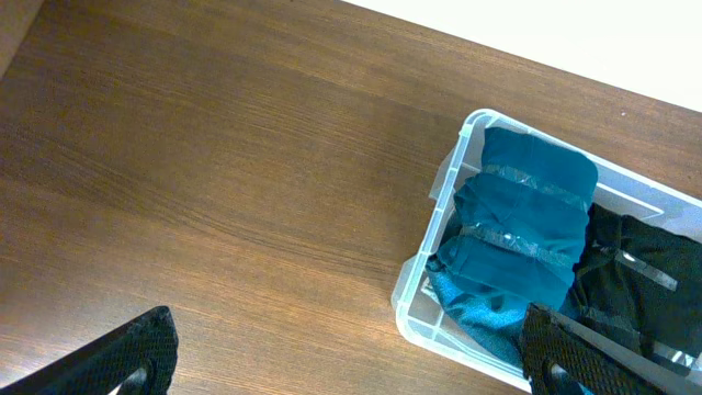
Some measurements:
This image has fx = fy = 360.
Q1. Which one's nearer, the container located at <445, 188> or pixel <42, 234>?
A1. The container located at <445, 188>

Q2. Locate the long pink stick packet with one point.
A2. Not in view

